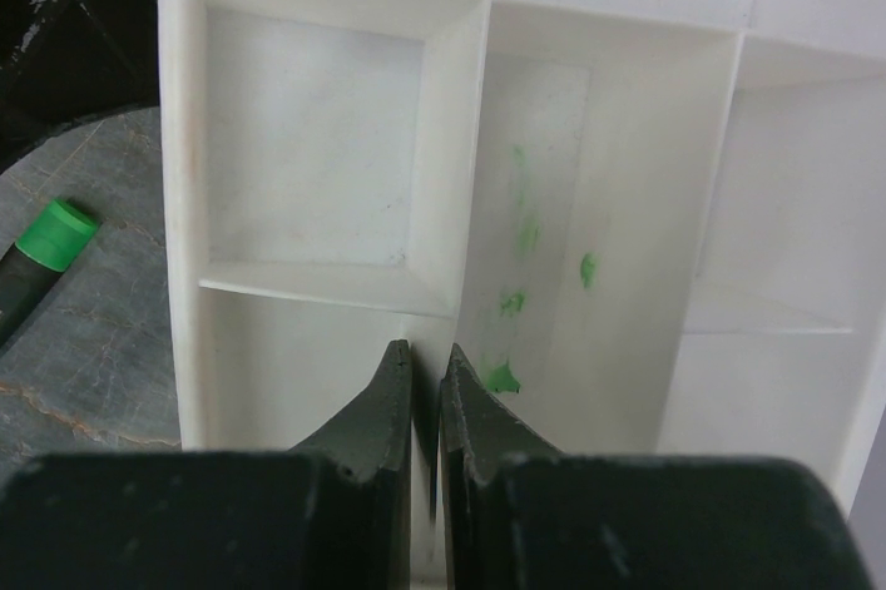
How should I move, left or right, to get my gripper in line with the green marker seen at (44, 251)?
Left
Does the TCP fall short of the green marker seen at (44, 251) after 5.1 centimetres along its heading? Return a boolean.
True
